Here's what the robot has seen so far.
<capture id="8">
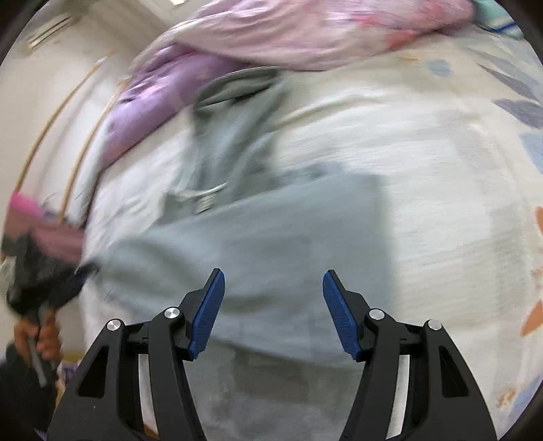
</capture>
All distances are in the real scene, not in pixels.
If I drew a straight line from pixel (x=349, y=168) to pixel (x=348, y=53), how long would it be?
~9.8 in

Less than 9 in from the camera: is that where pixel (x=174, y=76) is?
Nope

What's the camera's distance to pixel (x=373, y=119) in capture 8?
~9.5 in

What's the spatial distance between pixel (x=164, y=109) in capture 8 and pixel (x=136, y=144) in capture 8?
~8.3 in

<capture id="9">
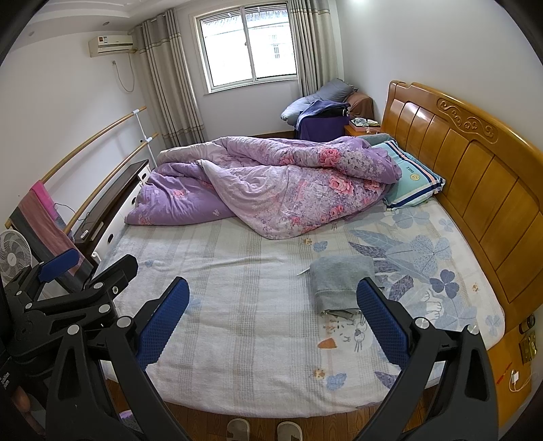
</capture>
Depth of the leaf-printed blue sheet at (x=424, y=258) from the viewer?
~27.9 in

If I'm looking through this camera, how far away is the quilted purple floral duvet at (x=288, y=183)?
~39.8 in

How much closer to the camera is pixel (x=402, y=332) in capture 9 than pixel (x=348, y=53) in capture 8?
7.7 in

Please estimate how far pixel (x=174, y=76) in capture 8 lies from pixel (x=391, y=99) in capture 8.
~23.3 in

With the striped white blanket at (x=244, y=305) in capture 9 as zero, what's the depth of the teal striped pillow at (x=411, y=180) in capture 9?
~9.6 in

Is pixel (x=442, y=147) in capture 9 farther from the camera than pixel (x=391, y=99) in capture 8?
Yep

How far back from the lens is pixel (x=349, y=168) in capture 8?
~9.3 in

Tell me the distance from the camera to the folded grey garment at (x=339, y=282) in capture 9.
~25.6 in

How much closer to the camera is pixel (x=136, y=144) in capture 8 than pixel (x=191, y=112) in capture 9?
84.0 in

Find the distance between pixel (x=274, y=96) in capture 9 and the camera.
~107.2 in

